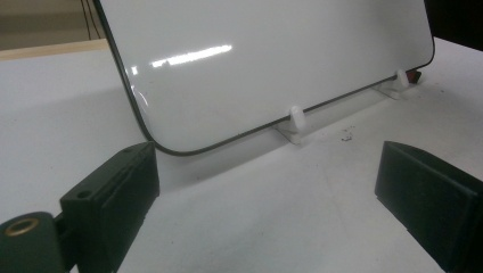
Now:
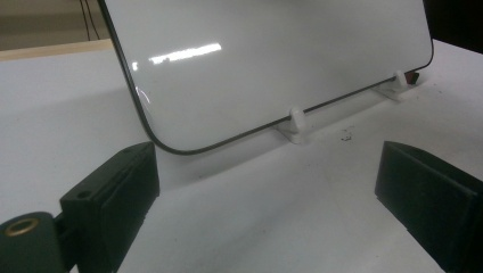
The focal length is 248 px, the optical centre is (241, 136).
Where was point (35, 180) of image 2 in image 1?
[33, 181]
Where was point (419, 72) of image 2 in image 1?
[421, 70]
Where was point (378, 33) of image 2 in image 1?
[379, 32]
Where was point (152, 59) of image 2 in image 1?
[149, 60]
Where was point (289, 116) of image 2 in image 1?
[289, 116]
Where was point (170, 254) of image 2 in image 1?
[167, 256]
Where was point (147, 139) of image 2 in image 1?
[145, 140]
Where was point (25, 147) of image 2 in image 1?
[23, 148]
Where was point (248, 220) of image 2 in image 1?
[247, 221]
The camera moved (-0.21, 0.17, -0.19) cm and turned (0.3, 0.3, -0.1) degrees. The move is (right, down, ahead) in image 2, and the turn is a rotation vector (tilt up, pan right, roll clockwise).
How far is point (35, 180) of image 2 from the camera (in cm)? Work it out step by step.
In image 1: (33, 181)
Lens distortion: small
With the camera's turn undone = (33, 181) rotated by (-0.3, -0.3, 0.1) degrees = (30, 182)
Disparity in x = 30 - 35 = -5 px, too small to triangulate
Depth ≈ 18.4 cm
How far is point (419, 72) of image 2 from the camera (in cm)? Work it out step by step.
In image 1: (421, 70)
Lens distortion: small
With the camera's turn undone = (421, 70) rotated by (-0.3, -0.3, 0.1) degrees = (419, 72)
Disparity in x = 419 - 419 = 0 px, too small to triangulate
Depth ≈ 38.0 cm
